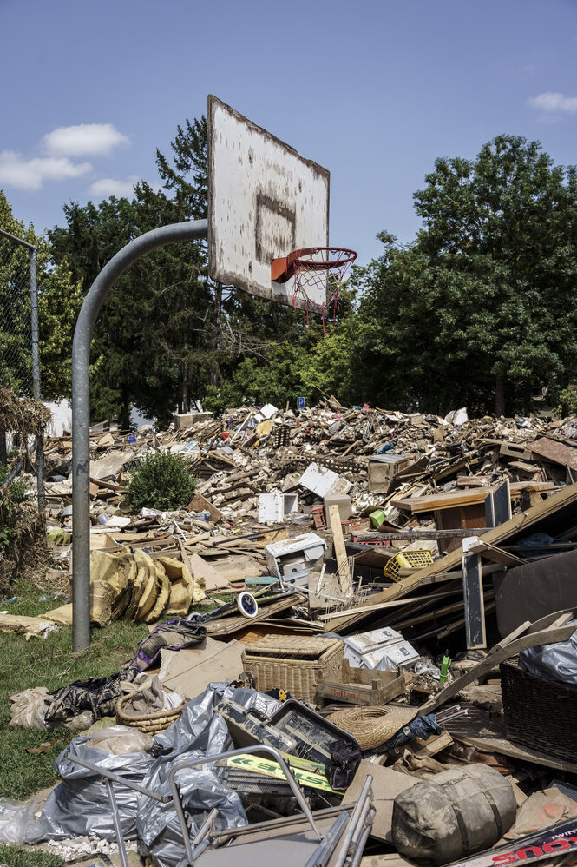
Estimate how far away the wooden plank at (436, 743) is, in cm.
413.3
